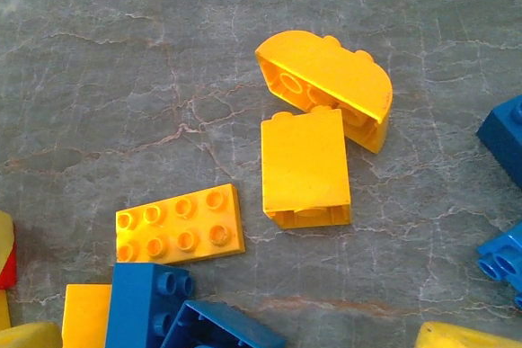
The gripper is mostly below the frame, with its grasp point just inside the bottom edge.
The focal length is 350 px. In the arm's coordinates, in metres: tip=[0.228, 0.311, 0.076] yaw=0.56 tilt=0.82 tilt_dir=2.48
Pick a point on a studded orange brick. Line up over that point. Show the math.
Studded orange brick: pixel (195, 226)
Going straight down, the gripper lands at: (266, 335)
Offset right in the picture ≈ -0.040 m
Offset up in the picture ≈ 0.046 m
Picture right, in the arm's axes = (cos(yaw), sin(yaw)) = (cos(0.56), sin(0.56)) = (0.847, 0.531)
Picture up, in the arm's axes = (-sin(yaw), cos(yaw)) = (-0.531, 0.847)
Move = offset right * picture right + offset up * picture up = -0.040 * (0.847, 0.531) + 0.046 * (-0.531, 0.847) = (-0.058, 0.018) m
Target = tip + move = (0.228, 0.311) + (-0.058, 0.018) = (0.170, 0.329) m
Length of the move = sqrt((-0.058)^2 + 0.018^2) = 0.061 m
Already lined up (within 0.02 m)? 0.061 >= 0.02, so no
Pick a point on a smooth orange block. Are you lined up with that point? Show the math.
Smooth orange block: pixel (85, 316)
Going straight down, the gripper lands at: (266, 335)
Offset right in the picture ≈ -0.082 m
Offset up in the picture ≈ 0.005 m
Picture right, in the arm's axes = (cos(yaw), sin(yaw)) = (cos(0.56), sin(0.56)) = (0.847, 0.531)
Picture up, in the arm's axes = (-sin(yaw), cos(yaw)) = (-0.531, 0.847)
Move = offset right * picture right + offset up * picture up = -0.082 * (0.847, 0.531) + 0.005 * (-0.531, 0.847) = (-0.072, -0.039) m
Target = tip + move = (0.228, 0.311) + (-0.072, -0.039) = (0.156, 0.272) m
Length of the move = sqrt((-0.072)^2 + (-0.039)^2) = 0.082 m
Lined up (within 0.02 m)? 0.082 >= 0.02, so no
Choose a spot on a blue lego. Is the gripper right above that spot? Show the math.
Blue lego: pixel (149, 291)
Going straight down, the gripper lands at: (266, 335)
Offset right in the picture ≈ -0.048 m
Offset up in the picture ≈ 0.015 m
Picture right, in the arm's axes = (cos(yaw), sin(yaw)) = (cos(0.56), sin(0.56)) = (0.847, 0.531)
Picture up, in the arm's axes = (-sin(yaw), cos(yaw)) = (-0.531, 0.847)
Move = offset right * picture right + offset up * picture up = -0.048 * (0.847, 0.531) + 0.015 * (-0.531, 0.847) = (-0.049, -0.013) m
Target = tip + move = (0.228, 0.311) + (-0.049, -0.013) = (0.179, 0.298) m
Length of the move = sqrt((-0.049)^2 + (-0.013)^2) = 0.051 m
Lined up (within 0.02 m)? 0.051 >= 0.02, so no
